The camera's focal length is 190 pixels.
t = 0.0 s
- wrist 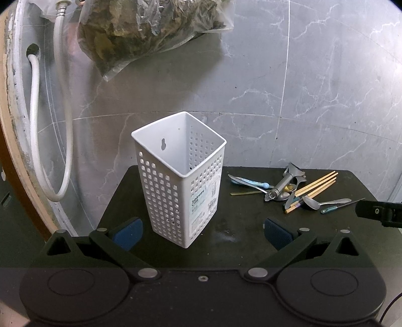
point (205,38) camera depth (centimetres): 30.4
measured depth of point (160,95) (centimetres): 36.5
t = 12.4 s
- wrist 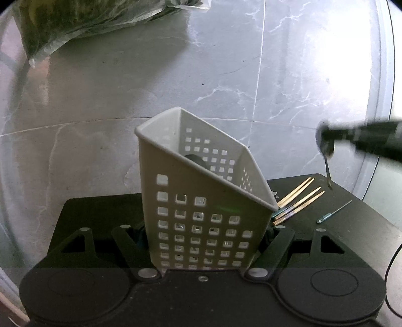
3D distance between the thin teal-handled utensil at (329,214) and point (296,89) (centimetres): 31.2
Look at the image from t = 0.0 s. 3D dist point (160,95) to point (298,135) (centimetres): 37.2
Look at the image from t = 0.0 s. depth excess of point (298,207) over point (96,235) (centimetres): 29.9
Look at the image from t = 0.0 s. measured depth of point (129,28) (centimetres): 16.9
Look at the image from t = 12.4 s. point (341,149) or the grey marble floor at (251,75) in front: grey marble floor at (251,75)
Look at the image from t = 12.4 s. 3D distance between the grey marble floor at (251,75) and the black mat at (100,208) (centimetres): 38.0
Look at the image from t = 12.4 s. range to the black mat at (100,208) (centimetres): 29.6
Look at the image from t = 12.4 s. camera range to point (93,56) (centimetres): 21.0
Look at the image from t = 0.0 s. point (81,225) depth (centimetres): 50.1
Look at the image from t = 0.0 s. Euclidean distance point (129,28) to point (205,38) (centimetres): 19.4
